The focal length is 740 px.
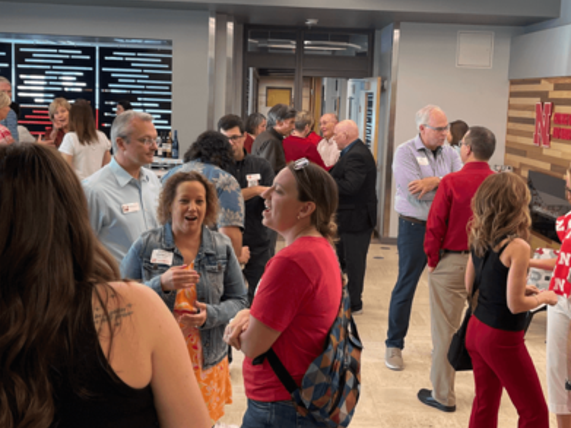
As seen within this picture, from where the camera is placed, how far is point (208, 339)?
3044 millimetres

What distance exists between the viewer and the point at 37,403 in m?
1.11

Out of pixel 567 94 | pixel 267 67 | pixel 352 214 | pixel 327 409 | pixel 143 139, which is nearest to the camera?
pixel 327 409

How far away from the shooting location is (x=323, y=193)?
2.28m

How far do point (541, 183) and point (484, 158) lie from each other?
3714mm

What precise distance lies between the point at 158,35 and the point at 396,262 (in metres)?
4.14

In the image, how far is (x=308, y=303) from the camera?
6.98 ft

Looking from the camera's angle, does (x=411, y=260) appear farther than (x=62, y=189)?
Yes

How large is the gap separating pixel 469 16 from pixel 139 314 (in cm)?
805

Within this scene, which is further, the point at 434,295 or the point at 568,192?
the point at 434,295

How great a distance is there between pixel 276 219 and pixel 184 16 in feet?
24.7

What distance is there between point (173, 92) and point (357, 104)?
3257 mm

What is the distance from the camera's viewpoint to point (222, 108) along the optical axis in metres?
9.57

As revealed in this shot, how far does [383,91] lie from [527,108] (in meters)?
1.99

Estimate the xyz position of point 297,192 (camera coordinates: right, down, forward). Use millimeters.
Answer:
(36, -67, 2259)

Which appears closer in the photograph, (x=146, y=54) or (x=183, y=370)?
(x=183, y=370)

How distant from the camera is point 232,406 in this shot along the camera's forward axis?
14.1 ft

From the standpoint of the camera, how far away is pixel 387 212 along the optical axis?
9.72 m

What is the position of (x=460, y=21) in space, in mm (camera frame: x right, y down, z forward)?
(2146, -2360, 8974)

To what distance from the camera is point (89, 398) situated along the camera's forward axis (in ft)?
3.80

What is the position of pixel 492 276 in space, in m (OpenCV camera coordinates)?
(0.89, 0.27, 3.15)

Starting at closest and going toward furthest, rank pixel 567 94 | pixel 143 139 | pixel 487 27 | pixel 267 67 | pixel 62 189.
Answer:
pixel 62 189, pixel 143 139, pixel 567 94, pixel 487 27, pixel 267 67

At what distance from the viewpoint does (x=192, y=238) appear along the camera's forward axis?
3.04m
